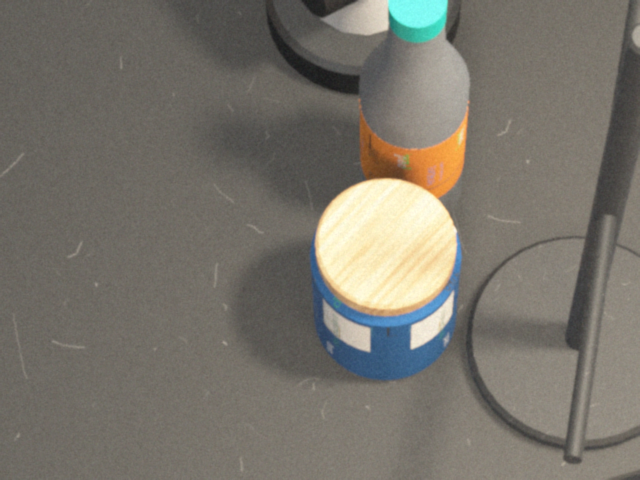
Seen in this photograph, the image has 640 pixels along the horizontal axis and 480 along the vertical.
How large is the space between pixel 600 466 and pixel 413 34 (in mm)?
295

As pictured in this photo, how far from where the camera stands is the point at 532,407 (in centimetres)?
137.9

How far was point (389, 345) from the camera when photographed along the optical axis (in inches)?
52.85

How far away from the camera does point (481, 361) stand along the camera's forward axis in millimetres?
1390

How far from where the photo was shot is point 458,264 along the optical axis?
4.350 feet

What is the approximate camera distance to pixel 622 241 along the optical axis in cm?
143.2

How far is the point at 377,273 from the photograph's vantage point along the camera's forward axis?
1.30 m

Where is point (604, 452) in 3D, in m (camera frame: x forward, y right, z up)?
(1.383, 0.162, -0.121)

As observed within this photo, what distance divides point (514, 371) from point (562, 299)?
0.173ft

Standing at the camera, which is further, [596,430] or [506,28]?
[506,28]

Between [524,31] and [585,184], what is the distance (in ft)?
0.35

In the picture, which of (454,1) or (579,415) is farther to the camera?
(454,1)

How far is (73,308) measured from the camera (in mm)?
1423

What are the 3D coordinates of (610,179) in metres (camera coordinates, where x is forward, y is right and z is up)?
(1.170, 0.140, 0.029)

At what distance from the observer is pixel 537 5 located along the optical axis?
1.49m

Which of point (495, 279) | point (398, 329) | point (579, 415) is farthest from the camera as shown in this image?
point (495, 279)

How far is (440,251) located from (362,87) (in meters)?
0.10
